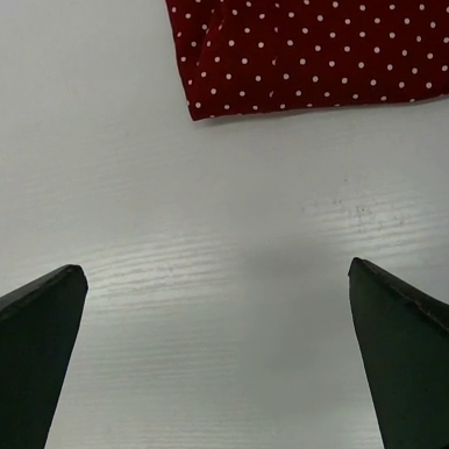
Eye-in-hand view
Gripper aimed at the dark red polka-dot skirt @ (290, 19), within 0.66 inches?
No
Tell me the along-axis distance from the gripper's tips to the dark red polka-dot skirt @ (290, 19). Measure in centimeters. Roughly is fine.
18 centimeters or so.
